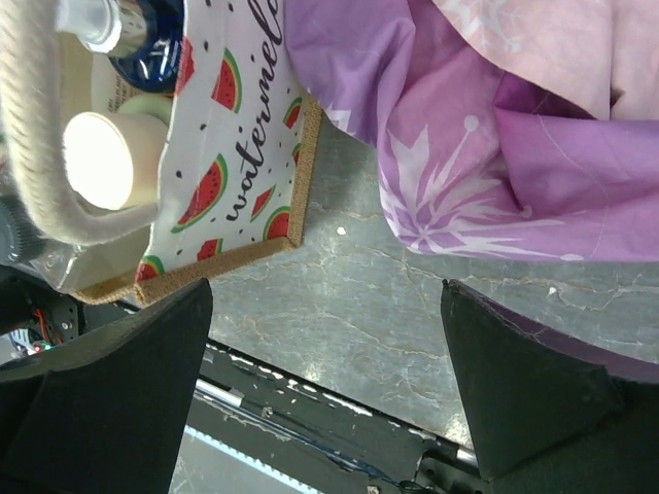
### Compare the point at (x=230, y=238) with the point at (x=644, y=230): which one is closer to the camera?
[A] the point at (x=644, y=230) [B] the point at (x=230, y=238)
[A]

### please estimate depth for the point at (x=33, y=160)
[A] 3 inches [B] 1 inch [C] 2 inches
[A]

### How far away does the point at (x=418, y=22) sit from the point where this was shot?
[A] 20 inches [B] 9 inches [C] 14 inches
[B]

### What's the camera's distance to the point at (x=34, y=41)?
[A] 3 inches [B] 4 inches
[A]

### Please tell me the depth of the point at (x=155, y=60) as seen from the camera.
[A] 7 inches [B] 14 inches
[A]

